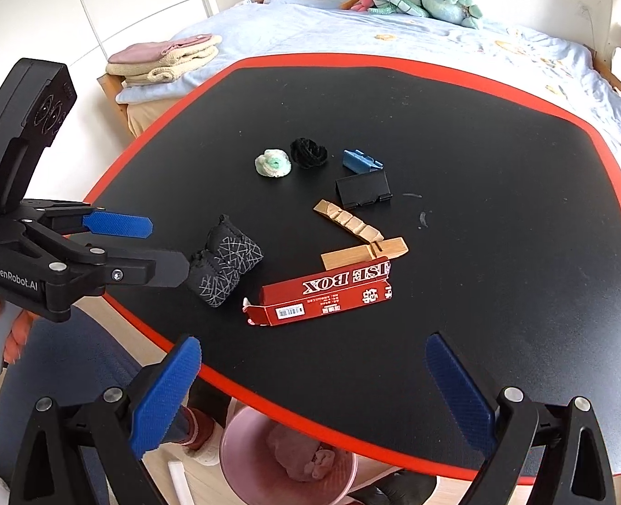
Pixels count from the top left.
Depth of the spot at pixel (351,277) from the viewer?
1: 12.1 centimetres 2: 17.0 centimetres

2: 17.0 centimetres

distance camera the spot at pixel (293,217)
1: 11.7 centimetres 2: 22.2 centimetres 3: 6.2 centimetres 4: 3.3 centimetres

2: 22.2 centimetres

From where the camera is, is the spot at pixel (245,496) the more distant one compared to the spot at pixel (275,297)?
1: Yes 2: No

1: Yes

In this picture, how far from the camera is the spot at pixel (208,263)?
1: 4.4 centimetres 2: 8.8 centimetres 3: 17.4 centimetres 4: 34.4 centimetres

3: 17.4 centimetres

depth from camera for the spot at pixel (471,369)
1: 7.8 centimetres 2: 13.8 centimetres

1: 7.8 centimetres

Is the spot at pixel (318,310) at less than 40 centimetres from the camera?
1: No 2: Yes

2: Yes

